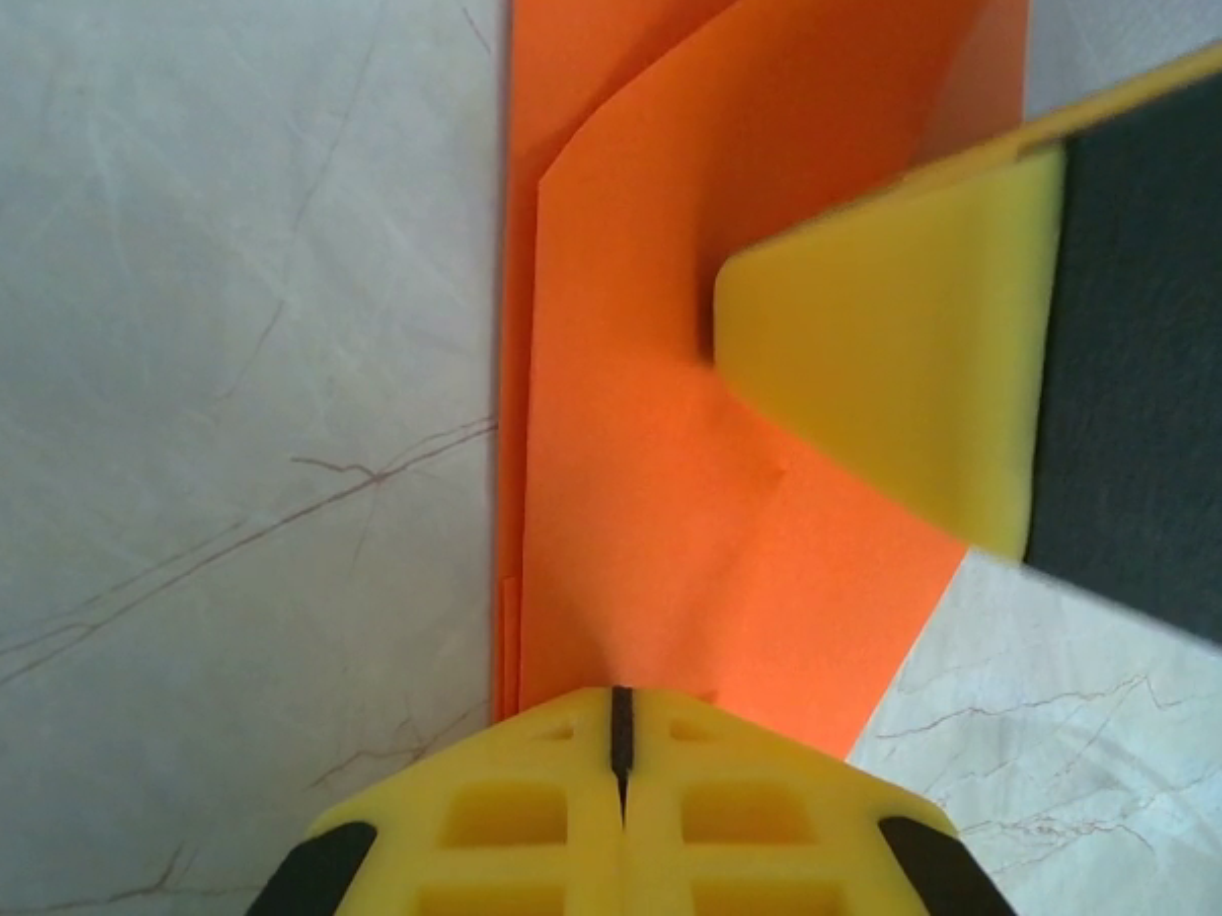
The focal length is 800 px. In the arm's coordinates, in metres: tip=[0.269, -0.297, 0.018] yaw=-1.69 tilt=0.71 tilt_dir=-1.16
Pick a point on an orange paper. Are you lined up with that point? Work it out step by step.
Orange paper: at (712, 94)
Going straight down, the gripper lands at: (608, 723)
Gap right in the picture ~ 0.012 m
Gap up in the picture ~ 0.073 m
Picture right, in the arm's axes = (cos(yaw), sin(yaw)) = (cos(-1.69), sin(-1.69)) = (-0.119, -0.993)
Picture up, in the arm's axes = (-sin(yaw), cos(yaw)) = (0.993, -0.119)
Move = gap right * picture right + gap up * picture up = 0.012 * (-0.119, -0.993) + 0.073 * (0.993, -0.119) = (0.071, -0.021) m
Target = tip + move = (0.269, -0.297) + (0.071, -0.021) = (0.340, -0.318) m
Length of the move = sqrt(0.071**2 + (-0.021)**2) = 0.074 m
Lined up (within 0.02 m)? 0.074 >= 0.02, so no
